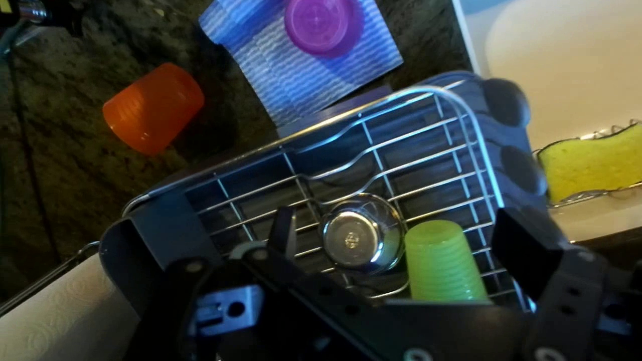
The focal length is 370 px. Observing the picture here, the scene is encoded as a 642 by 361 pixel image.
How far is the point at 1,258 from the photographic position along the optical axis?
1.891 ft

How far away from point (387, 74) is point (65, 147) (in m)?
0.425

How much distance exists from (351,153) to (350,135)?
0.021m

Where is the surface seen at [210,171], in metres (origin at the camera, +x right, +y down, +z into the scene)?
(-0.102, -0.010, 0.334)

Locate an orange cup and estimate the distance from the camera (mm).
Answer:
[156,108], 384 mm

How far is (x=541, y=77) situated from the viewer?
569 millimetres

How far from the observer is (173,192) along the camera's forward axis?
1.309ft

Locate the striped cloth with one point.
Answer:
(300, 75)

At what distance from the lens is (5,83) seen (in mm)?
466

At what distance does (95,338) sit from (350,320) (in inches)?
18.73

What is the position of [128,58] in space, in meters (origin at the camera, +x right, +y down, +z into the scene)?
(-0.228, -0.145, 0.431)

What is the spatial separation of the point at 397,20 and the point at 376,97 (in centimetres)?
12.2

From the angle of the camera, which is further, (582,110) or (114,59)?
(582,110)

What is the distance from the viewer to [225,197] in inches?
16.73

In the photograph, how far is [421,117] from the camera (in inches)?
14.41

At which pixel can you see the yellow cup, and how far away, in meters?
(444, 263), 0.343 meters

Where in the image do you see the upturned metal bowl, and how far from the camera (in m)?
(353, 238), 0.343 m

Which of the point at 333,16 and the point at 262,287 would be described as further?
the point at 333,16

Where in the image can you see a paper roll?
(65, 311)

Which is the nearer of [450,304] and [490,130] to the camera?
[450,304]

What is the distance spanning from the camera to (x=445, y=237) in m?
0.348

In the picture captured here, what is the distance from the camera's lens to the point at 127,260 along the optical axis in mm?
356
